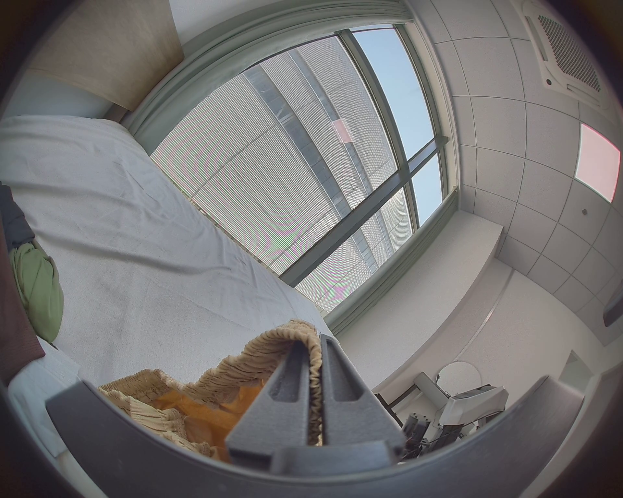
Report the depth value at the surface at (262,162). (Unit: centimeters) 101 cm
does the camera sit more than 300 cm from the surface at (388,328)
Yes or no? No
The surface at (458,191) is how far from the camera? (Unit: centimeters) 188 cm
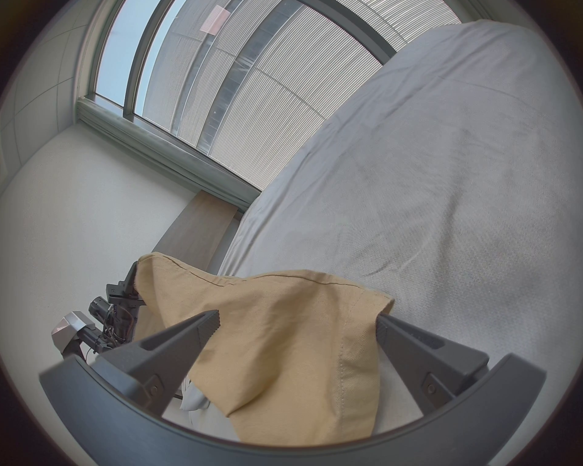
Report the depth value at the surface at (362,125). (Unit: centimeters) 34 cm
does the camera sit more than 7 cm from the surface at (420,263)
Yes or no? Yes
The surface at (239,108) is how far from the camera? (Unit: centimeters) 92 cm
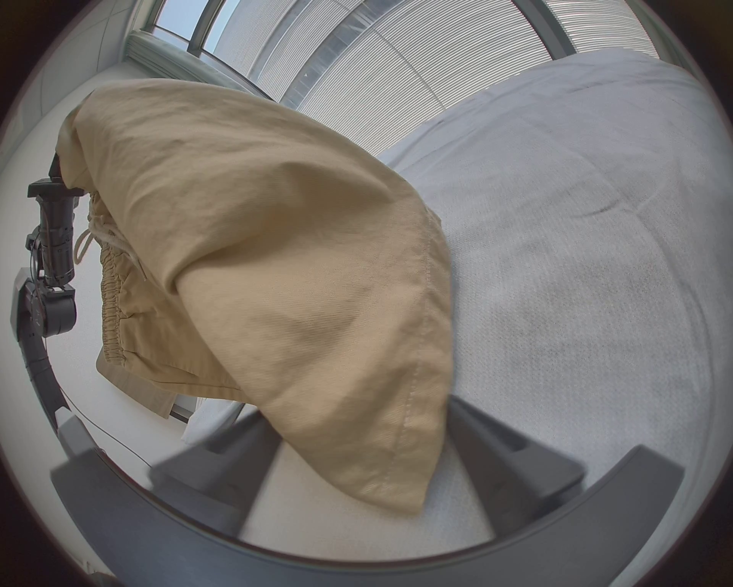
Report the depth value at the surface at (318,213). (Unit: centimeters) 8 cm
does the camera sit more than 10 cm from the surface at (479,186)
Yes or no? Yes
The surface at (413,173) is how far from the camera? (Unit: centimeters) 33 cm
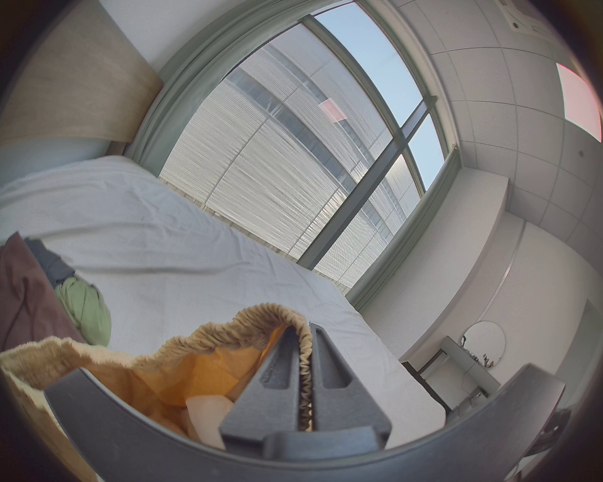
Report the depth value at the surface at (242,188). (Unit: centimeters) 108 cm
does the camera sit more than 100 cm from the surface at (370,299)
Yes or no? Yes
The surface at (310,140) is how far from the camera? (Unit: centimeters) 113 cm
